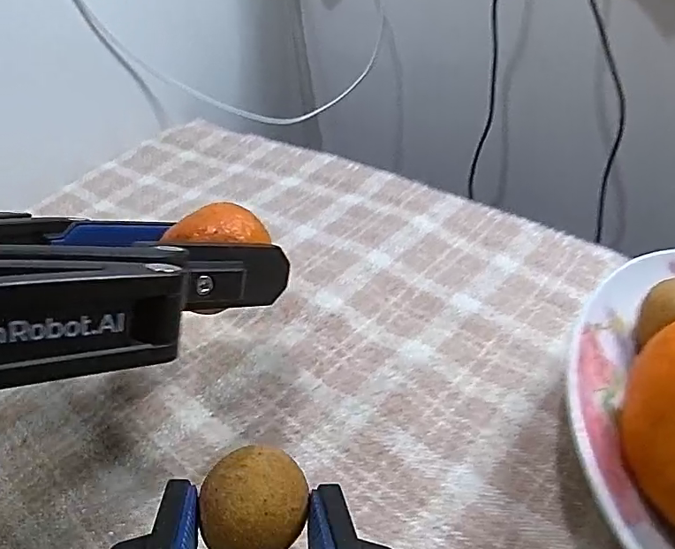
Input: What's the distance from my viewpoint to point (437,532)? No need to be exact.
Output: about 15 centimeters
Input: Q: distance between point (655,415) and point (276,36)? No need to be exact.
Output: about 50 centimeters
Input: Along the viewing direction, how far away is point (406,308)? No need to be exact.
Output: about 24 centimeters
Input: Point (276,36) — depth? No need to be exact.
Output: about 52 centimeters
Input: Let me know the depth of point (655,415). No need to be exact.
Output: about 12 centimeters
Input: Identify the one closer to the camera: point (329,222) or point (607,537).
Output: point (607,537)
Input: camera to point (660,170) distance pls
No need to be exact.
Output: about 38 centimeters
